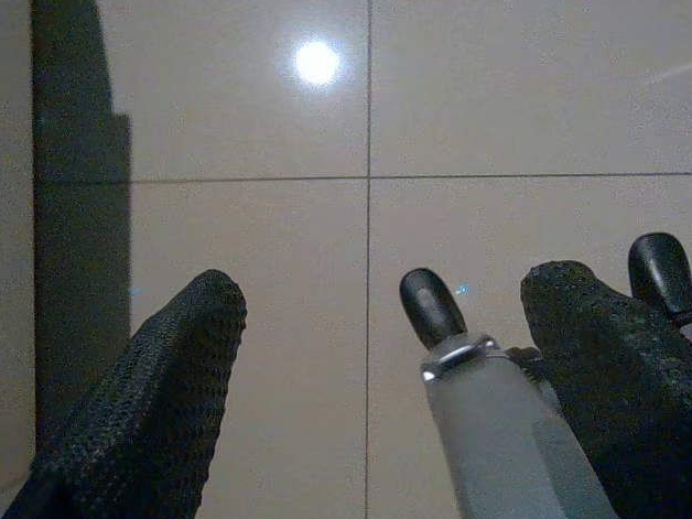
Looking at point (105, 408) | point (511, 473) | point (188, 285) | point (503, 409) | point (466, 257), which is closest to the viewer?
point (105, 408)

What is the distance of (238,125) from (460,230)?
0.360 metres

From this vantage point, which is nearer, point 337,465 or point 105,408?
point 105,408

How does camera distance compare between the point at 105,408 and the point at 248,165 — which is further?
the point at 248,165

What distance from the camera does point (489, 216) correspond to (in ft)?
2.038

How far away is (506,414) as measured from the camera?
0.668 ft

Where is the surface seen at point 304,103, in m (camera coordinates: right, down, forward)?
(-0.060, -0.229, 0.650)

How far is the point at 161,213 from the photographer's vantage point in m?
0.689

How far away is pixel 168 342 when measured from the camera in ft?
0.234

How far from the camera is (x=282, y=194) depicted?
66.3 centimetres

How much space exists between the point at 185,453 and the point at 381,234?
58.4 centimetres

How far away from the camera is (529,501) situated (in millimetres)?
146

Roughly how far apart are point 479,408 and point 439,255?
42.2 cm

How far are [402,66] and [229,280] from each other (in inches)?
23.85

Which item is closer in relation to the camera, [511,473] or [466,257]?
[511,473]

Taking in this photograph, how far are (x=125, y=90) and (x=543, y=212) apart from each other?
25.58 inches

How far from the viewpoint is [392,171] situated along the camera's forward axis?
0.635m

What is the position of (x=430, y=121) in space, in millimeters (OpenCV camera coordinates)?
(118, -193, 624)

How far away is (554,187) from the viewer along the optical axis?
61.0 cm

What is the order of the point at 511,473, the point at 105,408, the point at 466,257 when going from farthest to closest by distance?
the point at 466,257 > the point at 511,473 > the point at 105,408

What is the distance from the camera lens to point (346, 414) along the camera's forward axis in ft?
2.182

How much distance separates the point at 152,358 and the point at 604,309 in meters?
0.074

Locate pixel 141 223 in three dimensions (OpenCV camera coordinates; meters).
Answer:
(-0.319, -0.057, 0.695)
